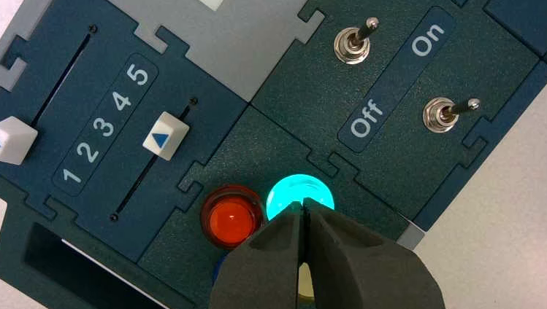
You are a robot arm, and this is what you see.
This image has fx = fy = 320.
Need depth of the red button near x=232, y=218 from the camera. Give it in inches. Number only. 6.0
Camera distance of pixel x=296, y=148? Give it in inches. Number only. 6.1
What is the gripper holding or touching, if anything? The closed gripper appears to be touching or hovering right over a glowing round button.
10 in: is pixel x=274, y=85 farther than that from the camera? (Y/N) N
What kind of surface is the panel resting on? A plain, light beige surface
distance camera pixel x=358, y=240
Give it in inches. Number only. 3.2
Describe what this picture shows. A dark gripper reaches over a panel of interlocking pieces with sliders, toggle switches, and round buttons, one of them red and one glowing turquoise.
